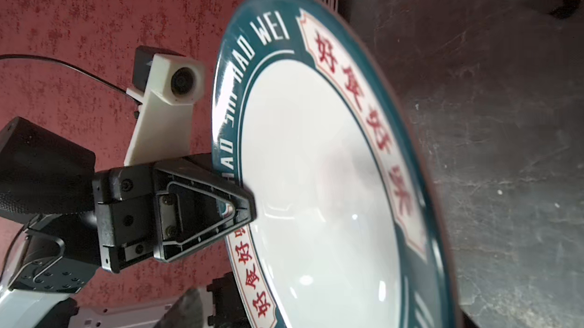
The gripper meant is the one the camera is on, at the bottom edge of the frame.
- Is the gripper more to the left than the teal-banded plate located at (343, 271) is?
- yep
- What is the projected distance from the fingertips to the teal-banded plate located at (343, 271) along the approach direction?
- 37 mm
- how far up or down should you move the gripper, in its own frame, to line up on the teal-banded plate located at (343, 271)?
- 27 mm down
